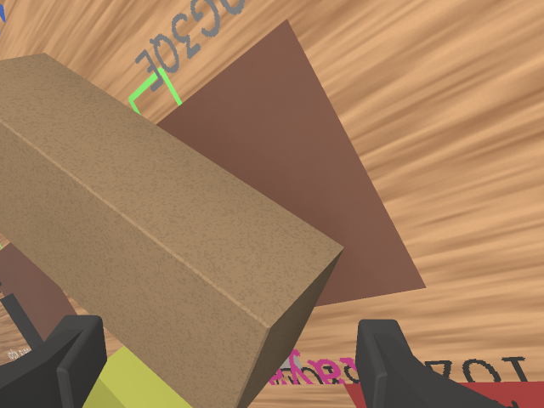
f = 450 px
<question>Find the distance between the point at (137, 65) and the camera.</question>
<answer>Close to 0.21 meters.</answer>
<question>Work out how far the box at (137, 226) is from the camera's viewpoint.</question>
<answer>0.16 meters from the camera.</answer>
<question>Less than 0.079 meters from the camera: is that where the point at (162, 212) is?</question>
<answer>no</answer>
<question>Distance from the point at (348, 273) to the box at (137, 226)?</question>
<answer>Straight line: 0.09 meters.</answer>
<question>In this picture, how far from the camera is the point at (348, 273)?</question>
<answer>Depth: 0.19 meters.</answer>
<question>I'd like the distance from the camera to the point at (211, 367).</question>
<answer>Depth: 0.17 meters.</answer>
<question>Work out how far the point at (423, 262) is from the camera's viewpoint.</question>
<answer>Roughly 0.16 meters.</answer>
